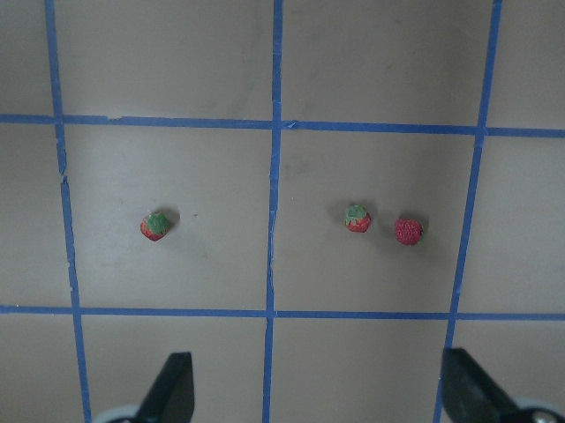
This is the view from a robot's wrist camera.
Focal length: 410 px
gripper-frame in-plane gripper move to the plump red strawberry near (409, 229)	Right by 13.0 cm and up by 0.5 cm.
the plump red strawberry near (409, 229) along-axis distance ahead of gripper	31.9 cm.
